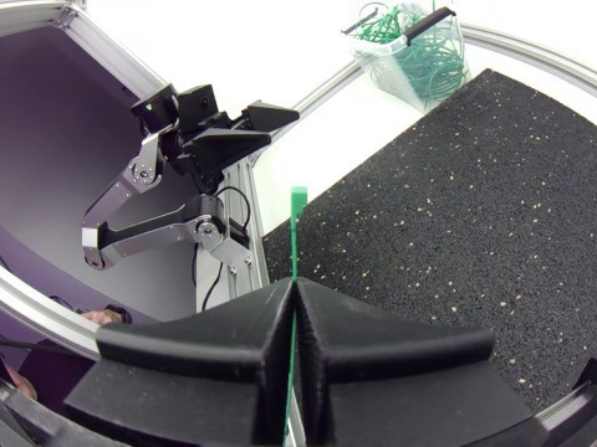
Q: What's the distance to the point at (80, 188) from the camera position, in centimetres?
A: Approximately 138.2cm.
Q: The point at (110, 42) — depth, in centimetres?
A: Approximately 49.2cm.
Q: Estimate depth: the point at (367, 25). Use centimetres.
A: Approximately 49.9cm.
